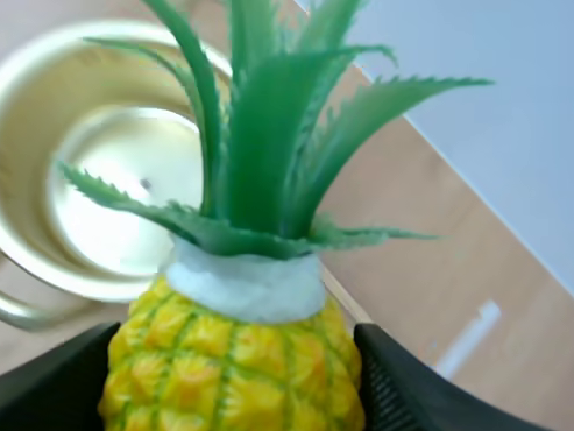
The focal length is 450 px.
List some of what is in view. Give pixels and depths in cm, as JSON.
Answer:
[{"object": "open gold pot", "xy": [56, 199], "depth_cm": 28.8}, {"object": "pineapple", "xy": [235, 384], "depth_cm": 8.2}]

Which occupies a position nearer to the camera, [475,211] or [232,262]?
[232,262]

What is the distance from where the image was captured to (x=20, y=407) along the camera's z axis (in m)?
0.077

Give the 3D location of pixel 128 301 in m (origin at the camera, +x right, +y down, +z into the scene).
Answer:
(-0.079, 0.043, 0.226)

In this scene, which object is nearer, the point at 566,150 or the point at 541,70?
the point at 541,70

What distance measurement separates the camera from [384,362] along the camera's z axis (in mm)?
95

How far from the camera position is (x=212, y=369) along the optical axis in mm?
84

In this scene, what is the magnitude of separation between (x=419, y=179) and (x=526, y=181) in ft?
0.253

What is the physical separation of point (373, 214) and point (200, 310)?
266 mm

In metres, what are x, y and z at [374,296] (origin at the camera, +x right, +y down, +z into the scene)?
(0.063, 0.058, 0.325)

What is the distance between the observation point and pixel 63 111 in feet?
0.936

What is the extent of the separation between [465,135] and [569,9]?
0.119 metres

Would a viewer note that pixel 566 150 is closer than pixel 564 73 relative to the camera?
No

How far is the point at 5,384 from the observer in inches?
3.17

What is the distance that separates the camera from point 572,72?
24.9 centimetres

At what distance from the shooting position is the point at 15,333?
0.272m

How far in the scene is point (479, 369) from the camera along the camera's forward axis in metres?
0.324

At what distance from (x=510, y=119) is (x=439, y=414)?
27.7 cm
